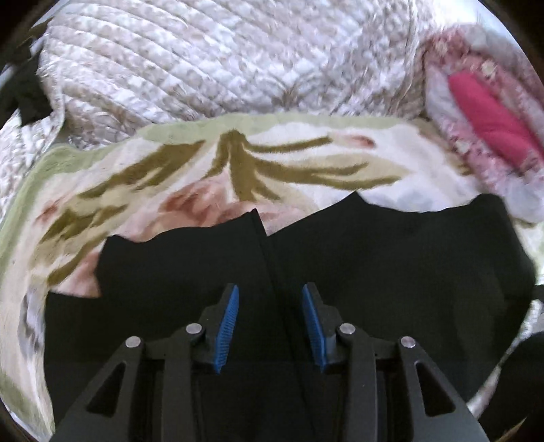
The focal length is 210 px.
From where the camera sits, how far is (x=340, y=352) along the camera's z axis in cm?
6.7

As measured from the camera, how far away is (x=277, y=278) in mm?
144

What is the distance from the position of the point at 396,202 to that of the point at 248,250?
176 mm

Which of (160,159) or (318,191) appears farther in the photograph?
(160,159)

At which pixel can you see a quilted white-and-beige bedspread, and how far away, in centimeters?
(204, 65), 25.9 centimeters

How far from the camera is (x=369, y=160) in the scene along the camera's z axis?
234mm

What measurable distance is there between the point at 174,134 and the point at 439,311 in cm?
39.0

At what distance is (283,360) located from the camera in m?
0.111

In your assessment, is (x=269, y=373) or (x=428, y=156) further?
(x=428, y=156)

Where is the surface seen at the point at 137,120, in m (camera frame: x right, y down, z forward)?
(-0.240, -0.207, 0.287)

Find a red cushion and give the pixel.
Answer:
(490, 126)

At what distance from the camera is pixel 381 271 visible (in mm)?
144

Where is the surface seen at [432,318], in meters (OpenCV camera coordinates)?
(0.127, 0.066, 0.115)

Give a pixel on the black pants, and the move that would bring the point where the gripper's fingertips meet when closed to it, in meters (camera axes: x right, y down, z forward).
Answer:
[357, 258], offset (0.070, -0.015, 0.022)

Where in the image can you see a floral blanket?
(190, 170)

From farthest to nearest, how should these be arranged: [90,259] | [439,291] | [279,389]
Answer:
[90,259], [439,291], [279,389]

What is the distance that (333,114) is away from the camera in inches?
14.60

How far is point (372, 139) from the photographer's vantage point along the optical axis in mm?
292

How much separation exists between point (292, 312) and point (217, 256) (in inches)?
2.73

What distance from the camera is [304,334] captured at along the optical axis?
0.121 metres

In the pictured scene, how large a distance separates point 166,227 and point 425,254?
0.242 metres
